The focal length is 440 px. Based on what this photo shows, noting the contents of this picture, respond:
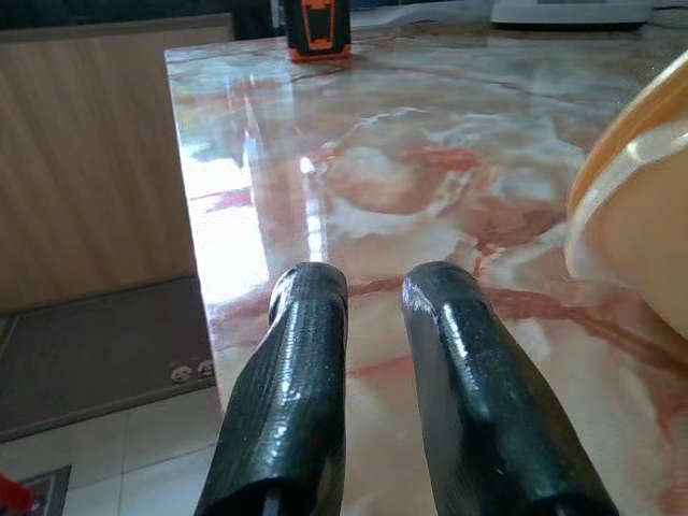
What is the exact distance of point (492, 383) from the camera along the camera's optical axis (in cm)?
6.1

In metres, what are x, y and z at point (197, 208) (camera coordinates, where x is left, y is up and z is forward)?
(0.078, 0.027, 0.225)

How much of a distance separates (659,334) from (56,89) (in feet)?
3.358

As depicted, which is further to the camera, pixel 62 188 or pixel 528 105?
pixel 62 188

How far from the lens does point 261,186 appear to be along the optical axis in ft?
0.795

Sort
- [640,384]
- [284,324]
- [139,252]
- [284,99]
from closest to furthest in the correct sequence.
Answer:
[284,324] < [640,384] < [284,99] < [139,252]

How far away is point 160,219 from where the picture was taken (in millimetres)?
1013

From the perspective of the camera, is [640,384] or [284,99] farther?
[284,99]

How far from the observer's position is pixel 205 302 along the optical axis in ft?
0.535

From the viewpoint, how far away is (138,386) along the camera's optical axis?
0.893 metres

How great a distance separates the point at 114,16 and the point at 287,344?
986 millimetres

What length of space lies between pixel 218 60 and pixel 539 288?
0.514m

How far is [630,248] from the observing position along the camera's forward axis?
0.371ft

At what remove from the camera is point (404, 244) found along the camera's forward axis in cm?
18.9

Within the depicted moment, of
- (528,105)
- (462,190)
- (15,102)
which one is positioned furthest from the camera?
(15,102)

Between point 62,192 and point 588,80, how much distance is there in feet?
3.210

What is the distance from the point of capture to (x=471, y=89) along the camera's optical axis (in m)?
0.384

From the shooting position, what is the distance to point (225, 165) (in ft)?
0.887

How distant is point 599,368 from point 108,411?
957 mm

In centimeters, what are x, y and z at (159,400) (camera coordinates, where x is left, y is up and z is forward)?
(38.2, -28.9, 88.6)

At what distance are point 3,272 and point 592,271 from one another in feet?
3.840

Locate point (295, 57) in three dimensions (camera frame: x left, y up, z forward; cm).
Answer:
(6.0, 23.5, 50.5)

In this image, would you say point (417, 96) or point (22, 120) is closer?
point (417, 96)
